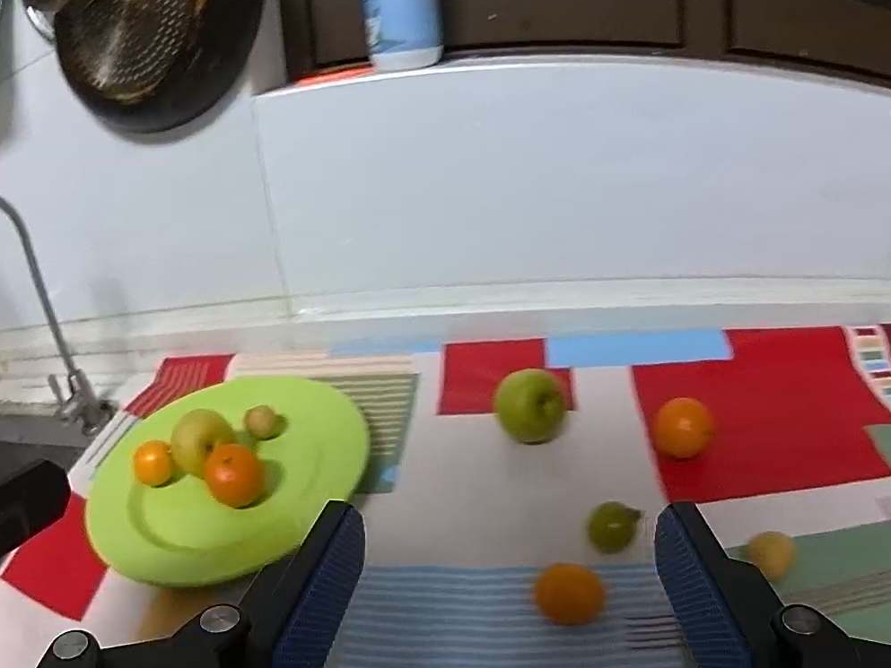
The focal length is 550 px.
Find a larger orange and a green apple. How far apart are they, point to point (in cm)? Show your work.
Larger orange: at (683, 424), depth: about 34.4 cm
Green apple: at (528, 404), depth: about 36.4 cm
Difference in the image plane: about 10.0 cm
Depth difference = 36.4 - 34.4 = 2.0 cm
Straight-line distance = sqrt(difference in the image plane^2 + depth difference^2) = sqrt(10.0^2 + 2.0^2) = 10.2 cm
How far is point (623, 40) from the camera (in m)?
0.430
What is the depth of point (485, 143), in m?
0.417
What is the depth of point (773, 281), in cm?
47.3
